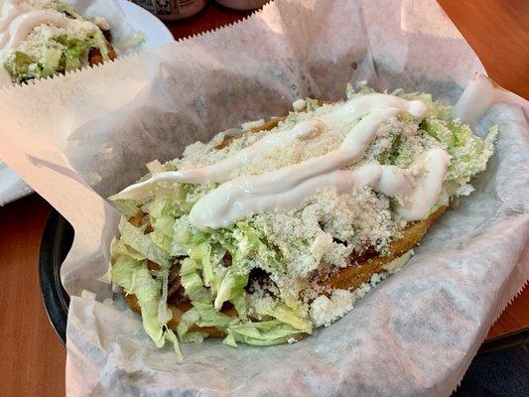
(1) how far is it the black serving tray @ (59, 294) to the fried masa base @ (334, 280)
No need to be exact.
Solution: roughly 159 millimetres
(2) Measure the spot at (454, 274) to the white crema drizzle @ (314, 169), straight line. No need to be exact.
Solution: Around 97 millimetres.
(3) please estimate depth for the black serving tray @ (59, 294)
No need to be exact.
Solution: It's roughly 468 millimetres from the lens.
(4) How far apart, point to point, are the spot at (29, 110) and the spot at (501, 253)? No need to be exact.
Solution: That's roughly 276 millimetres.
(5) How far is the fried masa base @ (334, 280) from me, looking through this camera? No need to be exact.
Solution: Depth: 474 millimetres.
